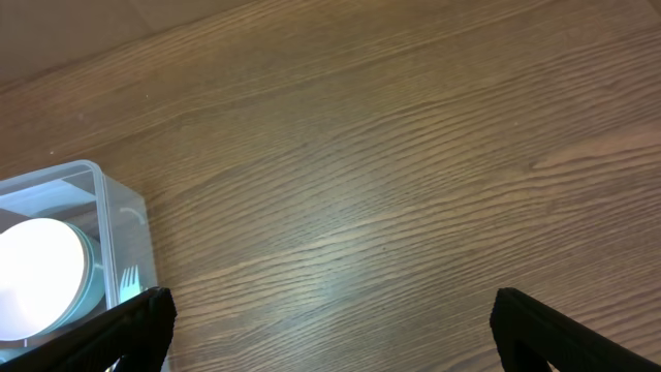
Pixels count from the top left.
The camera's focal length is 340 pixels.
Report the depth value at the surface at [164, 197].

16.7 inches

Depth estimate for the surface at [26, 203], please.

14.5 inches

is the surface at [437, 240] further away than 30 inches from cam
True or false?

false

